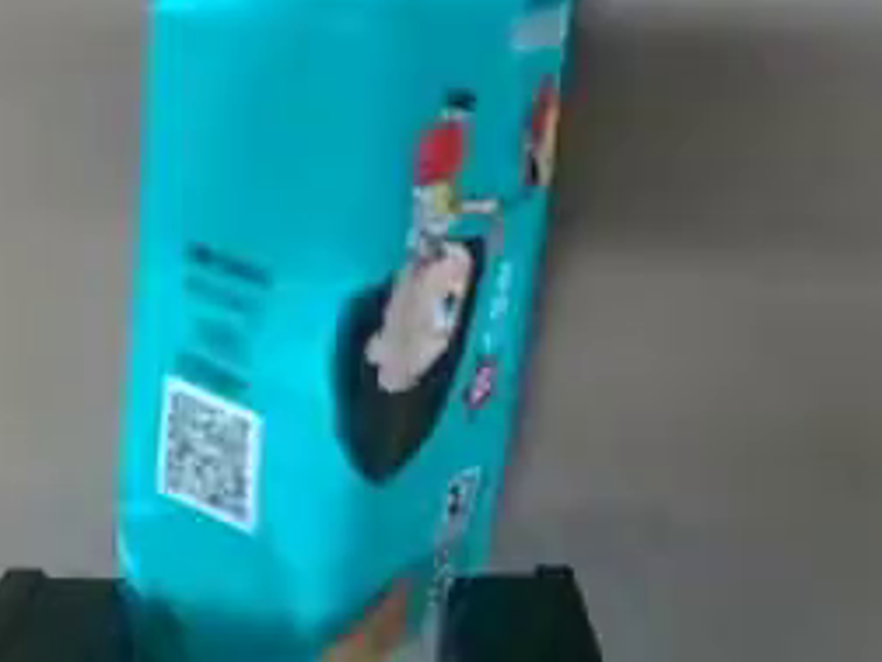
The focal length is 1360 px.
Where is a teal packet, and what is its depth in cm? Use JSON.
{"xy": [341, 187], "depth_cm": 14.0}
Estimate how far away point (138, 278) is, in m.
0.161
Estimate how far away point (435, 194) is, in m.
0.147
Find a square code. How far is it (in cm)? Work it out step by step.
Pixel: (208, 453)
Opposite edges: (203, 512), (216, 393)
Size in pixels = √((216 − 203)² + (512 − 393)²) = 120 px
Real size ≈ 1.4 cm
Distance = focal length × real size ÷ size in pixels = 1360 × 1.4 ÷ 120 = 15.9 cm
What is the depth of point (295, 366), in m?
0.145
